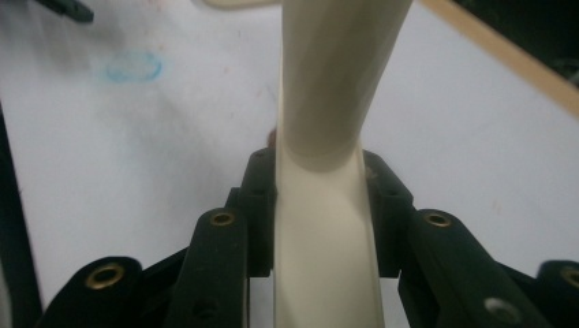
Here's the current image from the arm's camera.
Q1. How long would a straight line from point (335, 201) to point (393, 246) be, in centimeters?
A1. Around 2.0 centimeters, point to point.

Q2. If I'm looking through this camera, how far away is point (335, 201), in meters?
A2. 0.087 meters, roughly.

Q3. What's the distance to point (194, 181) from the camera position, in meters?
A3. I'd say 0.224 meters.

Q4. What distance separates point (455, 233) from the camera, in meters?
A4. Roughly 0.067 meters.

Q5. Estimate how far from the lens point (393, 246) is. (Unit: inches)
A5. The camera is 3.2 inches from point (393, 246).

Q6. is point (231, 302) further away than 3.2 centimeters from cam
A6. Yes

